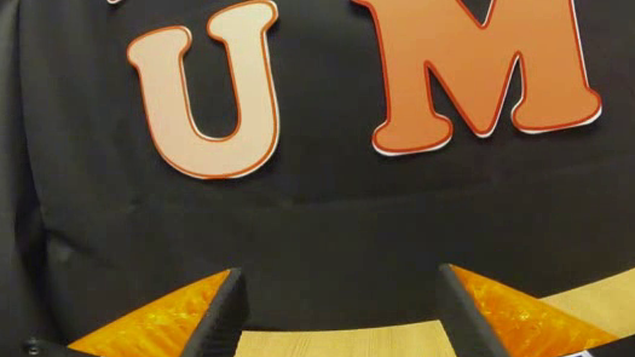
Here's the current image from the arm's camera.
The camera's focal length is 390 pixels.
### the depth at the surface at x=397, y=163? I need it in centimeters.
59.5 cm.

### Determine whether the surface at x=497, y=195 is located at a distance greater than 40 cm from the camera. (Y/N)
Y.

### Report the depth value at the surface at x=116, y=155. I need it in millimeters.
734 mm.

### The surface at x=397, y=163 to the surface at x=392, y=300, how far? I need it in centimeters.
29.7 cm.

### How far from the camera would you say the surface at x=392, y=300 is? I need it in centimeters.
67.8 cm.

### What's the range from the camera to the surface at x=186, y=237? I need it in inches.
29.2 in.

